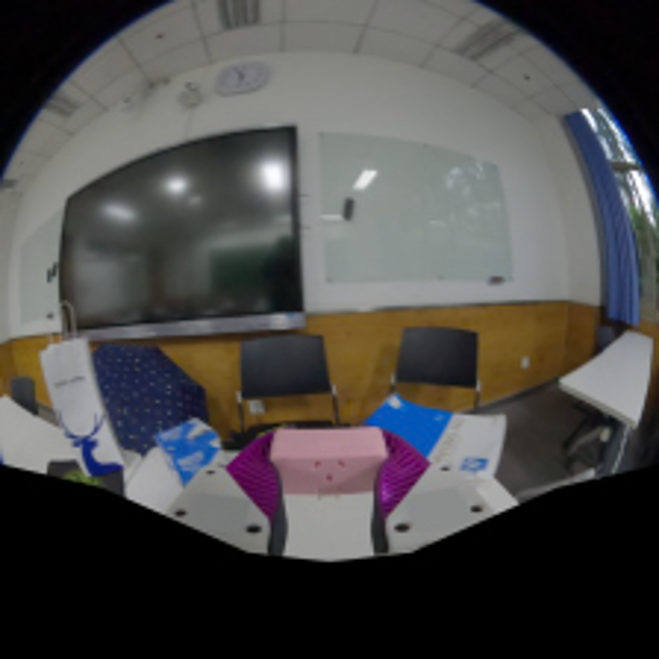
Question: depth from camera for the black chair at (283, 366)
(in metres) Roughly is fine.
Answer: Around 1.23 meters.

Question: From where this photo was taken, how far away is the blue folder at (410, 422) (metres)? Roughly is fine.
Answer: Close to 0.54 meters.

